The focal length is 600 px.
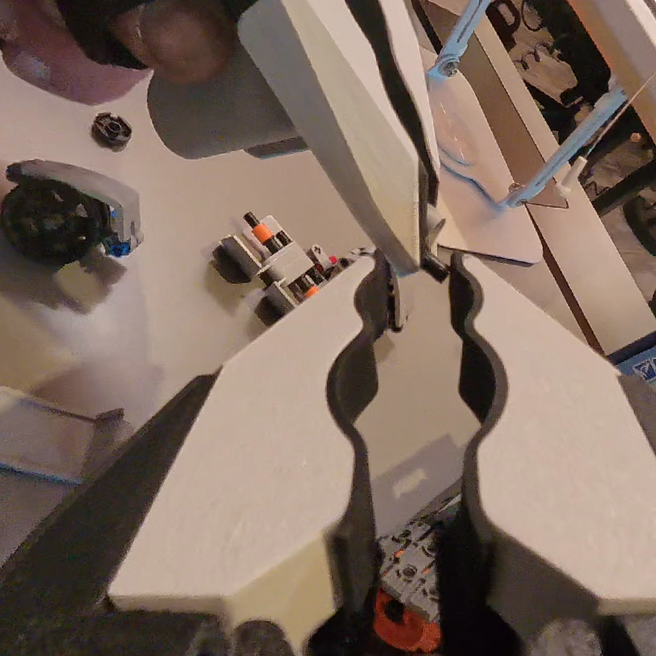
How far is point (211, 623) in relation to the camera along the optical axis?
6.4cm

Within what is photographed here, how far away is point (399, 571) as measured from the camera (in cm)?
21.5

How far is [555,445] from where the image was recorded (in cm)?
7.8

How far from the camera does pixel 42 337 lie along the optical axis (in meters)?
0.233

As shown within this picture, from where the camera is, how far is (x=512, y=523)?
0.226 ft

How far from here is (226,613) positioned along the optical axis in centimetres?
6.5

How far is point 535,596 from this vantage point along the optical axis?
0.067 m

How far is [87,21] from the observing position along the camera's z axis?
0.433ft

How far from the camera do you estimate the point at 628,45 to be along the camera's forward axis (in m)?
0.318
